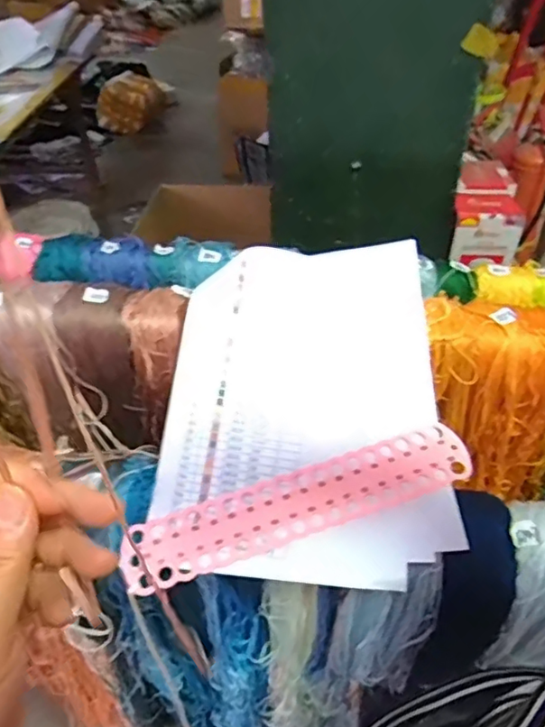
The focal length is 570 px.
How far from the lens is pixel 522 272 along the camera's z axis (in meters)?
0.75

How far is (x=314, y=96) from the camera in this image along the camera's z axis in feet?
3.59

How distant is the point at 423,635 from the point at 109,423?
1.264ft

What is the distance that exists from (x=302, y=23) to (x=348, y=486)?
0.88 meters

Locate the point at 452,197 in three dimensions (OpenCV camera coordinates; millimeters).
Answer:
(392, -362, 1239)

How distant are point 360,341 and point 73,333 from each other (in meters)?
0.29

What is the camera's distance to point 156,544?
45.8 cm

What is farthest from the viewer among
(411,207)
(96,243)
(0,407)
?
(411,207)

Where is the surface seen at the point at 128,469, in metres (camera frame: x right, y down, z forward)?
(-0.127, 0.094, 0.503)

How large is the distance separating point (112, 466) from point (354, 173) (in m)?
0.88

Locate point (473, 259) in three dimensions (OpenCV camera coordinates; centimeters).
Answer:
(47.4, -24.6, 134.4)

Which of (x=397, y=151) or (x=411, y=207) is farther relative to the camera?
(x=411, y=207)

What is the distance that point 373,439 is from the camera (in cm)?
51.0

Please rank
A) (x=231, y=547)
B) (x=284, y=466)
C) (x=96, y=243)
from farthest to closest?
1. (x=96, y=243)
2. (x=284, y=466)
3. (x=231, y=547)

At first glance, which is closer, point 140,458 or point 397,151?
point 140,458

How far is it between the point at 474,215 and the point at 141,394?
0.92 metres

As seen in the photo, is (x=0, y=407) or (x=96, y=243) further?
(x=96, y=243)

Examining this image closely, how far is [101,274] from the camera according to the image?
788mm

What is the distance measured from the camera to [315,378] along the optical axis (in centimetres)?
52.7

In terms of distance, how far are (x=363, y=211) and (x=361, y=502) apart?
0.92 metres

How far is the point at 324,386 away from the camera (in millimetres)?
525

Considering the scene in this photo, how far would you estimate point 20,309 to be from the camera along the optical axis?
0.58 metres

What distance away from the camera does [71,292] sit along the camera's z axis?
0.60 m
